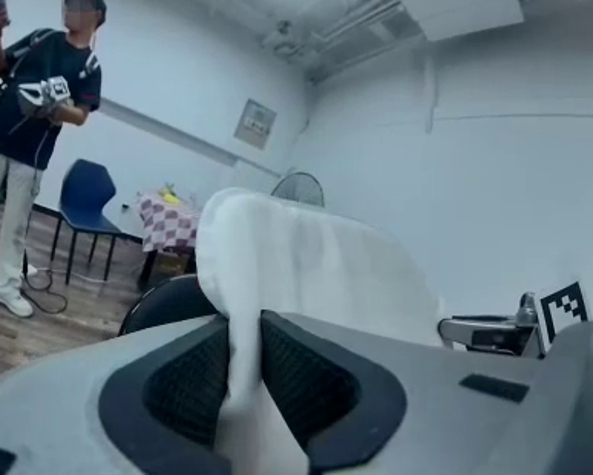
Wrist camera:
est. distance the surface at (x=368, y=14) to the surface at (x=170, y=112) ... 2.3 metres
est. distance the surface at (x=92, y=199) to the surface at (x=144, y=46) ... 1.8 metres
est. distance the surface at (x=146, y=55) to the surface at (x=276, y=23) ... 1.5 metres
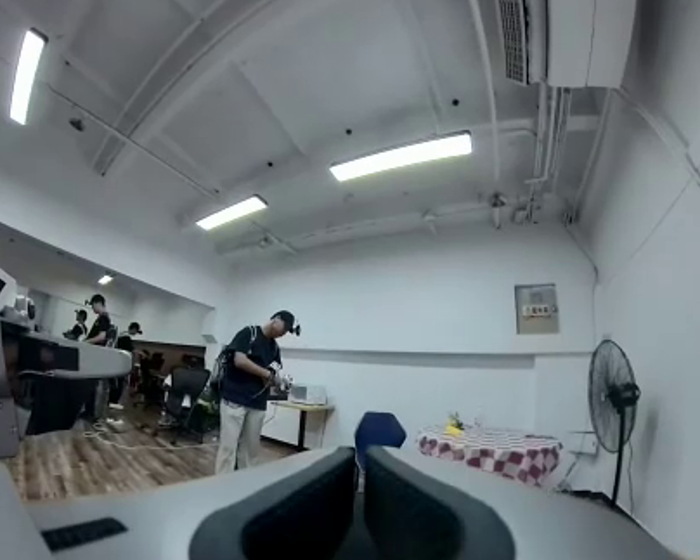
est. distance the surface at (x=465, y=238) to the surface at (x=427, y=321) ... 1.1 metres
est. distance the surface at (x=168, y=141) to the surface at (x=281, y=108) ... 1.6 metres
est. distance the surface at (x=357, y=160) to the surface at (x=539, y=226) ... 2.2 metres
